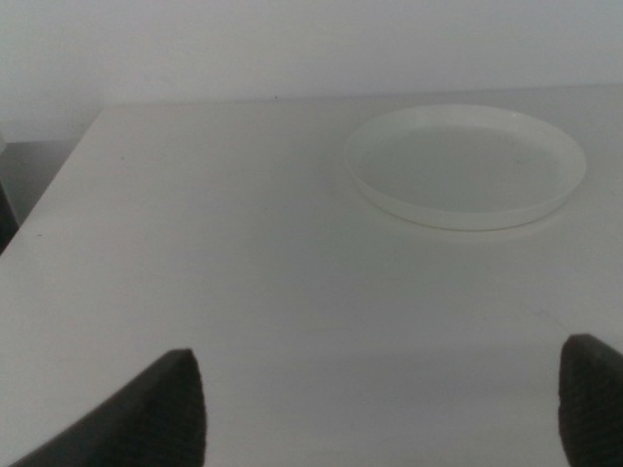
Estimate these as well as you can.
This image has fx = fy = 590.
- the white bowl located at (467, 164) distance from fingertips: 38 centimetres
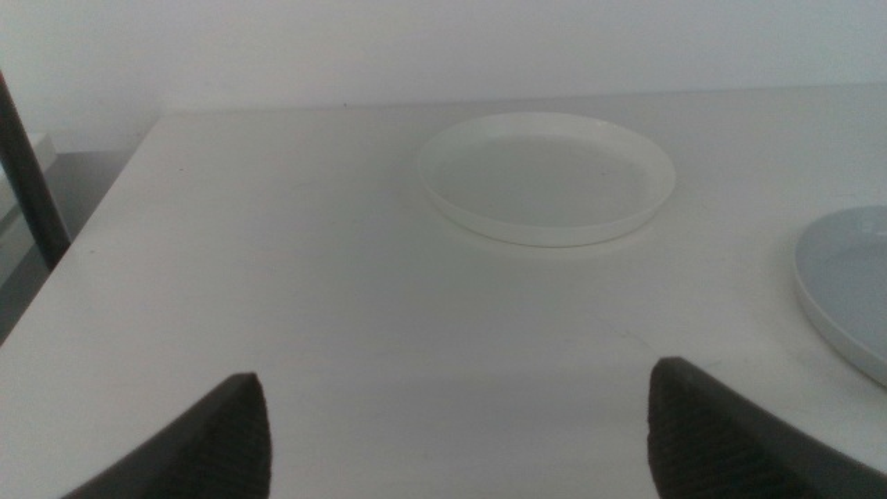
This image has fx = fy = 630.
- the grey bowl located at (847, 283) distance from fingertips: 34 centimetres
